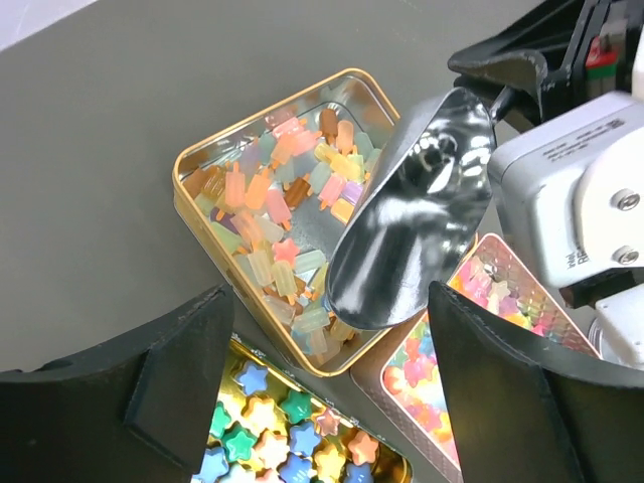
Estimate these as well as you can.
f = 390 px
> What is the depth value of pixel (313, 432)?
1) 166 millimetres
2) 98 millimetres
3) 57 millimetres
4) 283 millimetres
4) 283 millimetres
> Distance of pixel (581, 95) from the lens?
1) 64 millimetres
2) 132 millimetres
2) 132 millimetres
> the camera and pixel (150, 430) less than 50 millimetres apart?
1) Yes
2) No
2) No
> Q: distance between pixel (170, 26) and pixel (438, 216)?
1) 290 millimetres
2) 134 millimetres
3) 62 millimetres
1) 290 millimetres
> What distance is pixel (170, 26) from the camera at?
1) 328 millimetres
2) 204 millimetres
1) 328 millimetres
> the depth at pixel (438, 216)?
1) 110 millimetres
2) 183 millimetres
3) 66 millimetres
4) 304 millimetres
2) 183 millimetres
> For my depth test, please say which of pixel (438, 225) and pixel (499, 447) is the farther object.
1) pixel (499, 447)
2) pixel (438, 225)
2) pixel (438, 225)
